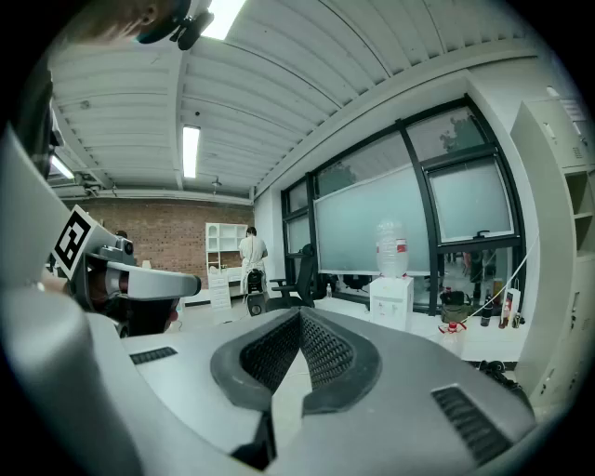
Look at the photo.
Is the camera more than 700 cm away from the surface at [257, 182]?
nope

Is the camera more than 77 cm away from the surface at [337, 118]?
yep

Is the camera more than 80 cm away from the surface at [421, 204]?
yep

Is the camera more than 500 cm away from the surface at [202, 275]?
nope

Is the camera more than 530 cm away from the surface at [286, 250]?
nope

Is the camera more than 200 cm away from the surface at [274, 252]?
yep

